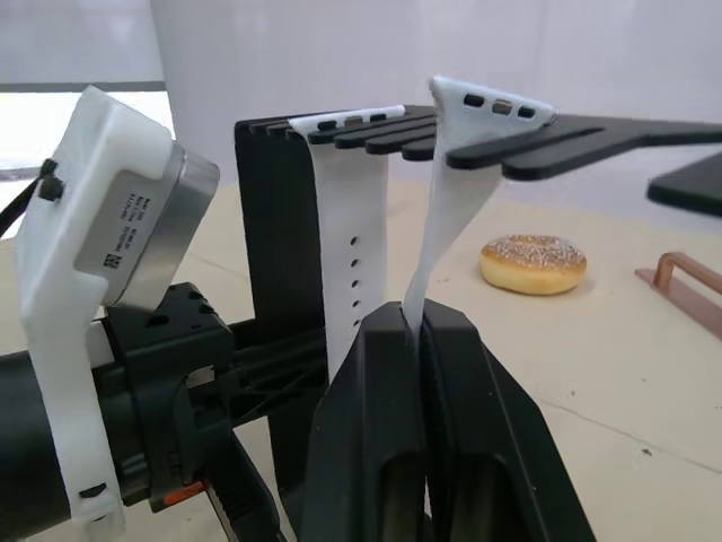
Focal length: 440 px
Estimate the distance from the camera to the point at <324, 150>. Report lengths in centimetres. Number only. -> 10.5
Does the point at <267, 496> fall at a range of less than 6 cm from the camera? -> No
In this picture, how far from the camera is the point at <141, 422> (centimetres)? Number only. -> 10.6
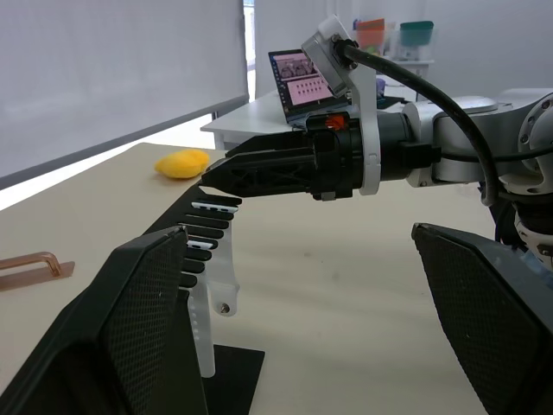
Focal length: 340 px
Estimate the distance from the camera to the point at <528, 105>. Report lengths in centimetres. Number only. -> 20.3
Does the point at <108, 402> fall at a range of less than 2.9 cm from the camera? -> No
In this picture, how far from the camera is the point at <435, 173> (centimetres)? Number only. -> 23.3
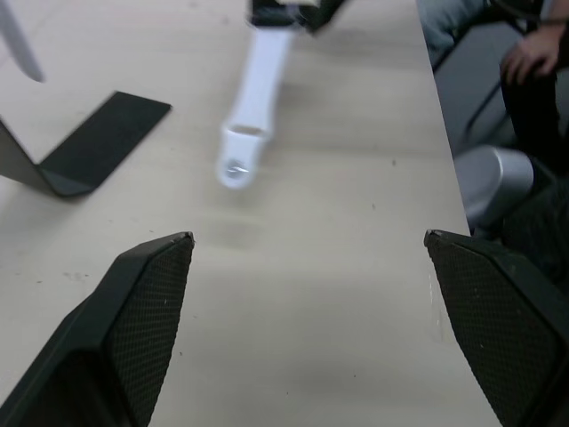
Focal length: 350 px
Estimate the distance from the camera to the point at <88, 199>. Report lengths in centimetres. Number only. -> 23.0
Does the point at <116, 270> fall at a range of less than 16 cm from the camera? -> Yes
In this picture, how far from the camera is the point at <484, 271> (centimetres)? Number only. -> 7.5
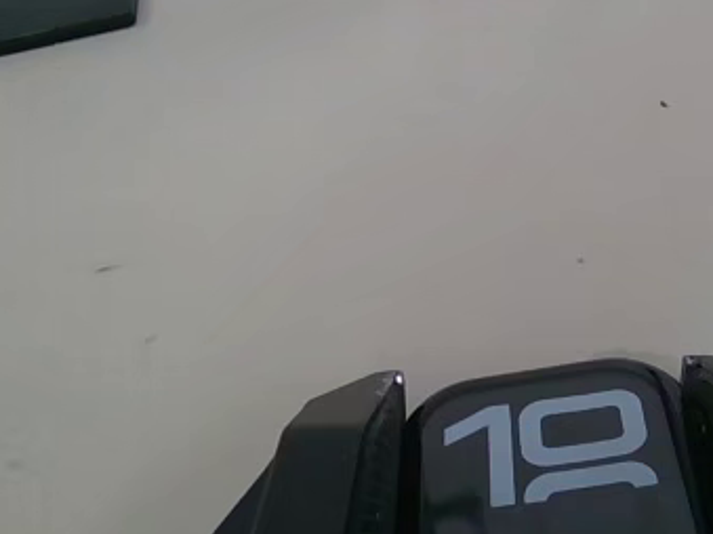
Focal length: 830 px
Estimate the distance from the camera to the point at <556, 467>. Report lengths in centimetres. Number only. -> 8.8
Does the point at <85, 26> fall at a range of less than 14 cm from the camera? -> No
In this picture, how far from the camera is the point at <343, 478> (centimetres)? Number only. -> 7.5
